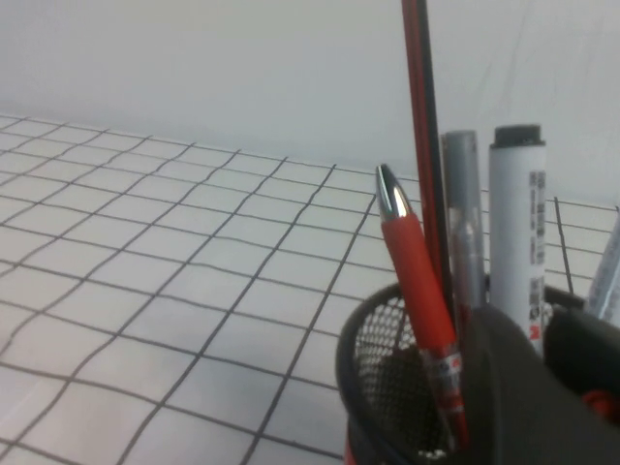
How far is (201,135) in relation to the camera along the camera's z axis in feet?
1.97

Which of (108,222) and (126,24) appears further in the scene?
(126,24)

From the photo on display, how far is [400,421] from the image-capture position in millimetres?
176

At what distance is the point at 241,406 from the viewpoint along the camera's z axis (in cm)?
27.6

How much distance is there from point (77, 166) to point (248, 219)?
198mm

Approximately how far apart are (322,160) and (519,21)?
207 millimetres

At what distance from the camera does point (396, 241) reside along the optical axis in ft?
0.56

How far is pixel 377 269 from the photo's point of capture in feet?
1.28

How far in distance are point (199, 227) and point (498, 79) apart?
0.27 m

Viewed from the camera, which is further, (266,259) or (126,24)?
(126,24)

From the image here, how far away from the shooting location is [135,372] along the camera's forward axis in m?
0.30

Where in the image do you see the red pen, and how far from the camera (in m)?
(419,291), 0.170 m

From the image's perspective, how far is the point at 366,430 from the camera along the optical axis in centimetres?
13.4

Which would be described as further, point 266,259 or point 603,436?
point 266,259

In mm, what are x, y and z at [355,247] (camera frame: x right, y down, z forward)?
(38, 6, 419)

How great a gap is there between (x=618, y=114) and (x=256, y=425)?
14.86 inches

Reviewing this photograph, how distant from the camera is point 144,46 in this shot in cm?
57.3

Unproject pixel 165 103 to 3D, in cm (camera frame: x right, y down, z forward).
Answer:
(-13.9, -13.8, 59.6)
